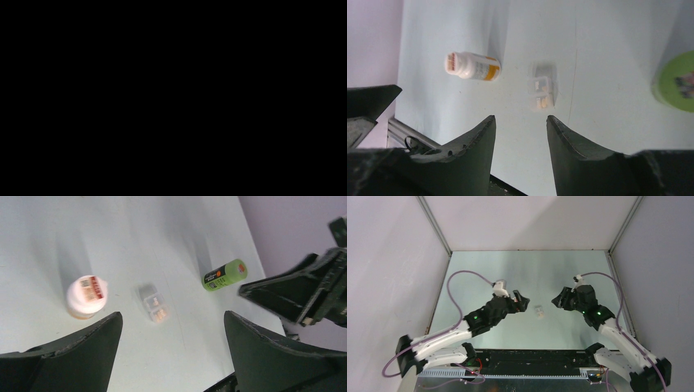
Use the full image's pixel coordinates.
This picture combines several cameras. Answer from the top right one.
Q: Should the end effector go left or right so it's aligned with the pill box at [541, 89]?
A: right
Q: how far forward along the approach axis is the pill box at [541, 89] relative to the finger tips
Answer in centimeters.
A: 13.6
